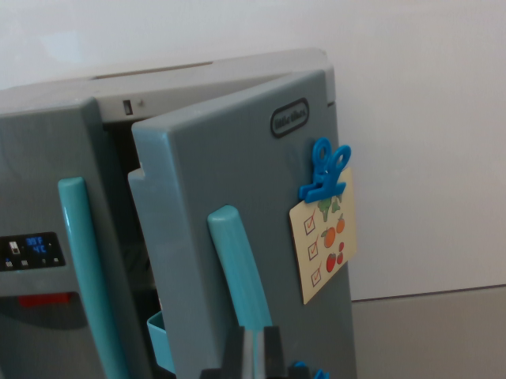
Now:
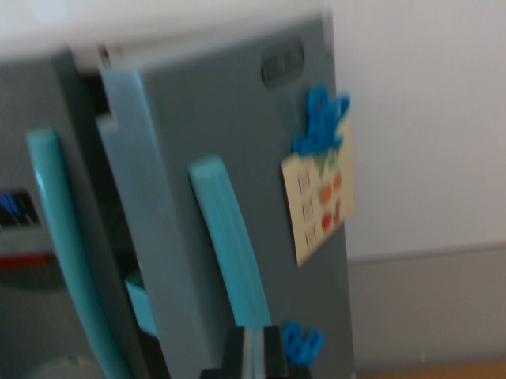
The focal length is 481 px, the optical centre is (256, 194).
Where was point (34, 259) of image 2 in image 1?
[57, 297]
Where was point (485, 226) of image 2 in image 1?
[484, 265]
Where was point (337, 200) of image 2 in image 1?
[341, 242]
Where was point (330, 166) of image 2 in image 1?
[334, 211]
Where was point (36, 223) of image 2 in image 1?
[62, 263]
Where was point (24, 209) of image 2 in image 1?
[51, 250]
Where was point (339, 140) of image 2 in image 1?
[342, 187]
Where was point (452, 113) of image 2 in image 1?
[449, 158]
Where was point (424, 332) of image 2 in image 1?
[427, 370]
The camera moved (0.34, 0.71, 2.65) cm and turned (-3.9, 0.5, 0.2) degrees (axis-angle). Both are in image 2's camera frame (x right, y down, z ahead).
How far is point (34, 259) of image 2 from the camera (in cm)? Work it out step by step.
In image 1: (57, 297)
Lens distortion: small
Without the rotation = (57, 297) rotated by (3.9, -0.5, -0.2) degrees = (55, 264)
Parallax in x = 55 - 34 = 21 px
Pixels from centre = 55 - 256 = -201 px
Depth = (focal length × move right - pixels from centre × move ahead) / parallax = (481 × 0.34 - (-201) × 2.65) / 21 = (163.54 - (-532.65)) / 21 = 696.19 / 21 = 33.2 cm
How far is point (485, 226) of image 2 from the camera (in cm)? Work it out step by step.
In image 1: (484, 265)
Lens distortion: small
Without the rotation = (484, 265) rotated by (3.9, -0.5, -0.2) degrees = (477, 231)
Parallax in x = 477 - 485 = -8 px, too small to triangulate
Estimated depth ≈ 52.2 cm
